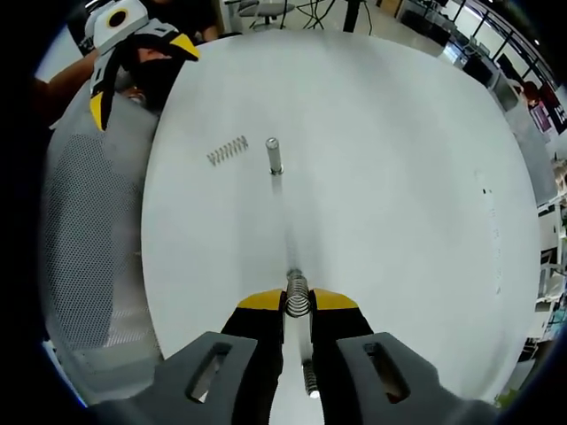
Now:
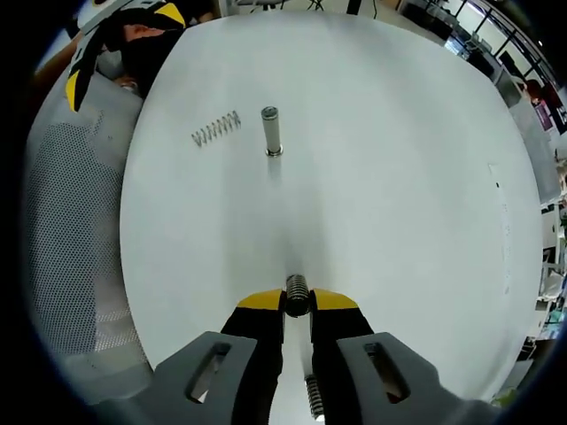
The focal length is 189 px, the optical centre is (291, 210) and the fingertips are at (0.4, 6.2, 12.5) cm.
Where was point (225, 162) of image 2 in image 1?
[236, 179]
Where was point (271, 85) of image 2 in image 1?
[273, 109]
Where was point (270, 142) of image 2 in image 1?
[273, 163]
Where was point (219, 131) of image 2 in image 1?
[230, 153]
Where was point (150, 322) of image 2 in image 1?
[166, 318]
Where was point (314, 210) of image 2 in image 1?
[313, 220]
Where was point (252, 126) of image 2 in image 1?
[257, 149]
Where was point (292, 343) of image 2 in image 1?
[292, 337]
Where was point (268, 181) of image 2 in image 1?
[272, 195]
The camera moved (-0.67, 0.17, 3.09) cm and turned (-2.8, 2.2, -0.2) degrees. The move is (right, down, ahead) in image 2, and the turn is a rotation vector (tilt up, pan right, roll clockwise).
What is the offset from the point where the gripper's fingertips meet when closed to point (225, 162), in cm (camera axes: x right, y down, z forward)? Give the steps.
In image 1: (236, 179)
Lens distortion: small
Corrected for the turn = (236, 179) rotated by (2.8, -2.2, 0.2) degrees = (228, 169)
Shift in y = 169 − 162 = 7 px, too small to triangulate
Depth by eye ≈ 16.6 cm
Right of the camera ≈ -6.1 cm
Down from the camera ≈ -4.5 cm
Offset = (right, down, depth) − fingertips = (-6.1, -4.5, 16.6) − (0.4, 6.2, 12.5) = (-6.5, -10.7, 4.1) cm
If I closed now, would that point be between the fingertips? no
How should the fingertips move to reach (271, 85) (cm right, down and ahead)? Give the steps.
In image 1: (273, 109)
Lens distortion: too large to triangulate
Depth by eye ≈ 18.8 cm
Right of the camera ≈ -2.3 cm
Down from the camera ≈ -14.8 cm
Offset = (right, down, depth) − fingertips = (-2.3, -14.8, 18.8) − (0.4, 6.2, 12.5) = (-2.7, -21.0, 6.3) cm
If I closed now, would that point be between the fingertips? no
